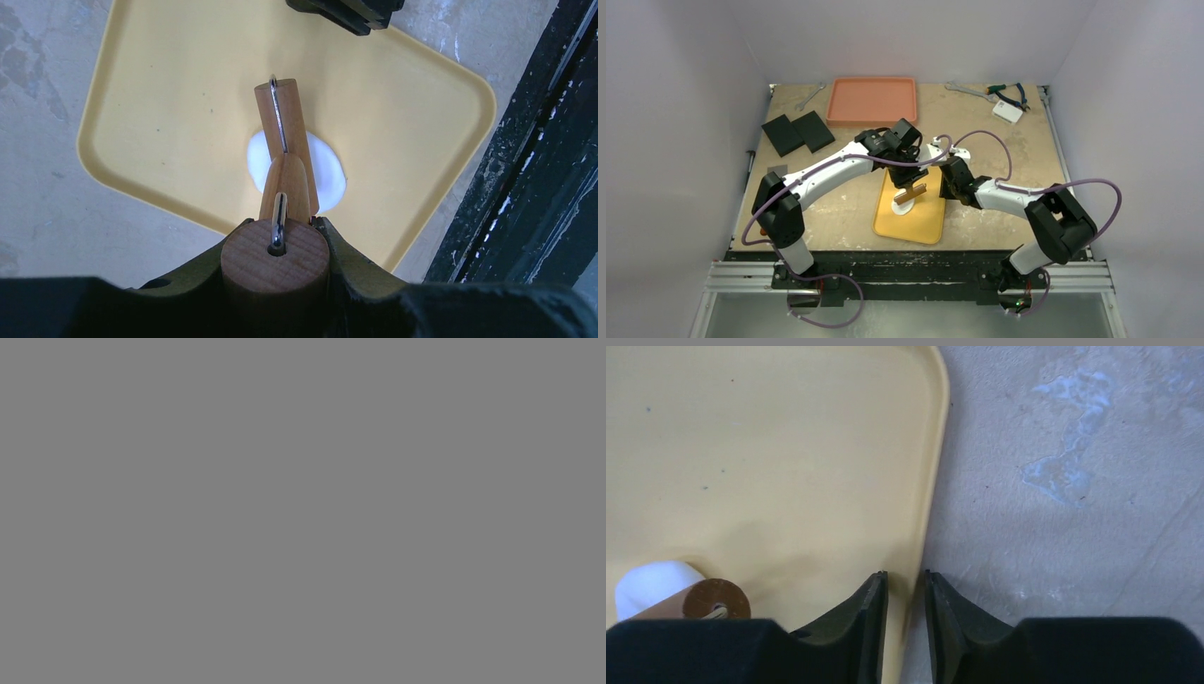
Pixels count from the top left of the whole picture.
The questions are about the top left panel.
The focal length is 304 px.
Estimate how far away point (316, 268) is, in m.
0.081
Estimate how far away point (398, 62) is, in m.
0.245
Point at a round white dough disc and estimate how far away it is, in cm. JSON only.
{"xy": [328, 172], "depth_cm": 26.6}
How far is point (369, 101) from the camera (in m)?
0.255
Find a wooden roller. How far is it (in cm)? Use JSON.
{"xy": [295, 127], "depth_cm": 20.3}
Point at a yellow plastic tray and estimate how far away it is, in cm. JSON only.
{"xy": [176, 85], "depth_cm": 24.9}
